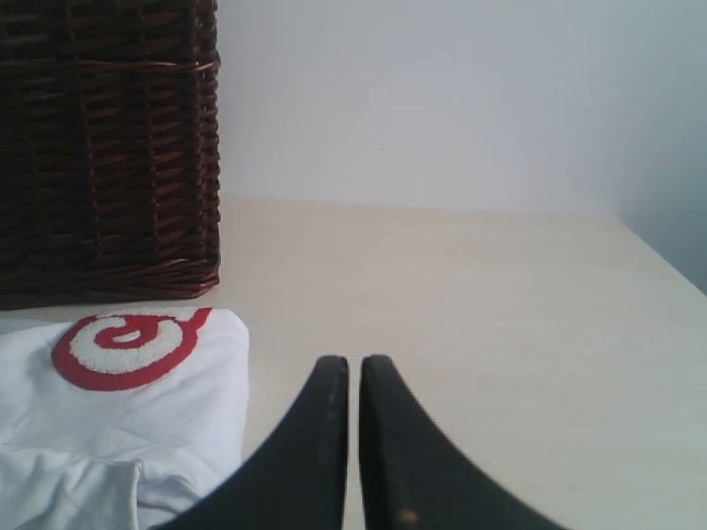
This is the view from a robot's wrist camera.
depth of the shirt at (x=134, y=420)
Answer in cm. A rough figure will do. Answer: About 33 cm.
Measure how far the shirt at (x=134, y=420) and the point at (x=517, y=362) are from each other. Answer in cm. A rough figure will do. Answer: About 30 cm.
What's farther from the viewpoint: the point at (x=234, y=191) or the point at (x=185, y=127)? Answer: The point at (x=234, y=191).
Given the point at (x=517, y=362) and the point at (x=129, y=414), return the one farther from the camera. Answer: The point at (x=517, y=362).
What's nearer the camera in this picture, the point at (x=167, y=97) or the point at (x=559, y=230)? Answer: The point at (x=167, y=97).
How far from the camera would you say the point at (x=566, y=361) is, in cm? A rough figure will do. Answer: About 47 cm.
